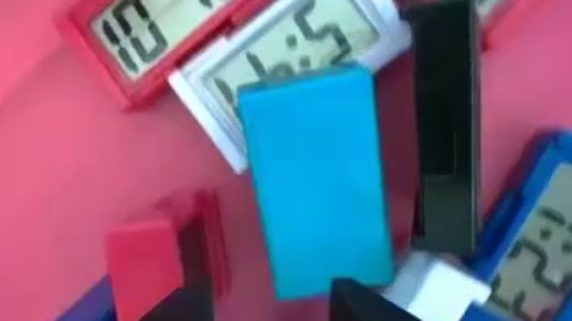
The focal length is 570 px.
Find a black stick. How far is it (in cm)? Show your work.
Position in the image: (444, 117)
Opposite edges: (417, 126), (479, 124)
Apparent size = √((479 - 417)² + (126 - 124)²) = 62 px
Physical size ≈ 1.4 cm
Depth = focal length × physical size / apparent size = 570 × 1.4 / 62 = 12.9 cm
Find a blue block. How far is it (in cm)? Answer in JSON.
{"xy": [317, 179], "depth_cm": 14.7}
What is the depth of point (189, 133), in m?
0.180
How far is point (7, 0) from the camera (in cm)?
14.5
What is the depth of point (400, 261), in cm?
15.9
